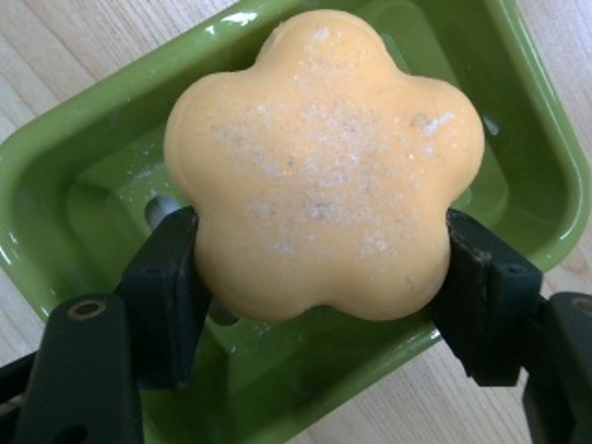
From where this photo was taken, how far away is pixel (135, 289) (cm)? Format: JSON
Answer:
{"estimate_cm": 6.4}
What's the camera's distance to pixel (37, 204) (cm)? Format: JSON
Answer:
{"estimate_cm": 8.6}
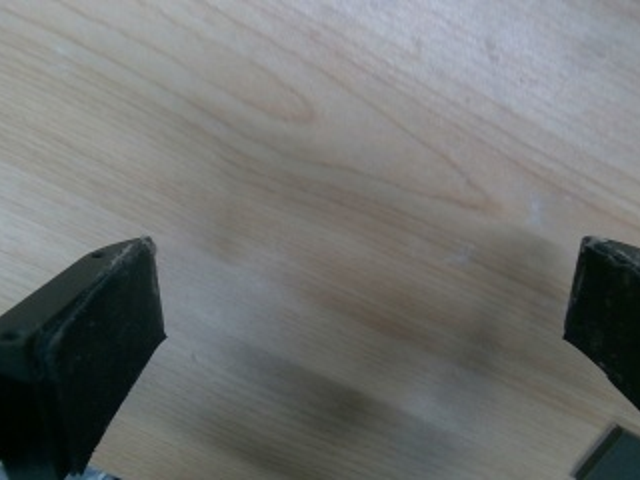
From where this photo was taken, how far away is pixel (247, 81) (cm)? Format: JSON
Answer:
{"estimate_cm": 10.5}
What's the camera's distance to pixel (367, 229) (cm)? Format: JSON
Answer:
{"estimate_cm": 11.1}
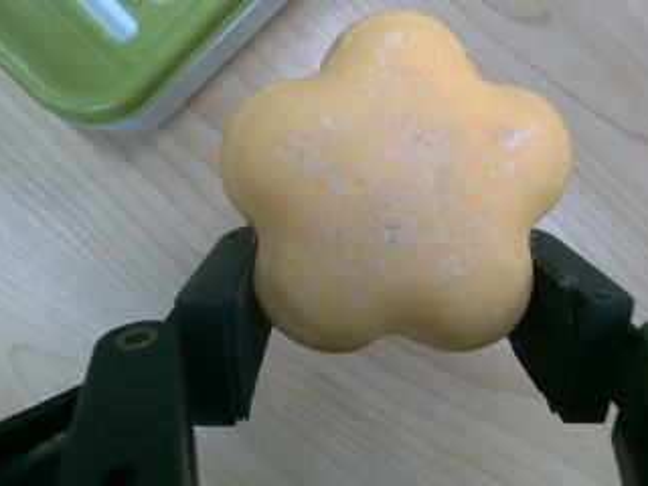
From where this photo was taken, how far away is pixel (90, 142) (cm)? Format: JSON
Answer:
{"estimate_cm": 16.0}
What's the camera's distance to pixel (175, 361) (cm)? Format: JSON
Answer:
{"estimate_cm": 6.3}
